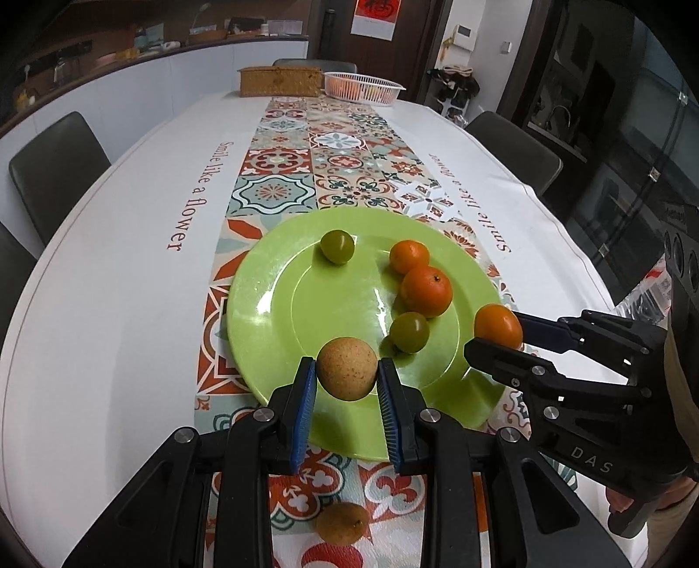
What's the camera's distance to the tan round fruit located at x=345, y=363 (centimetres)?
The camera is 10.1 centimetres from the tan round fruit located at x=345, y=363.

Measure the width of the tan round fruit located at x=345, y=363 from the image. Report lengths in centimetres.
About 2.4 centimetres across.

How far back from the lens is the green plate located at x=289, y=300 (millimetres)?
Depth: 192 millimetres.

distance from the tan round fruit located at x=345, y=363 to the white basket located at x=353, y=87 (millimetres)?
Best guess: 824 millimetres.

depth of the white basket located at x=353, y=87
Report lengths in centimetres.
Roughly 61.6 centimetres.

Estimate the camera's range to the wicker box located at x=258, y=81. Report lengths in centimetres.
About 58.2 centimetres.

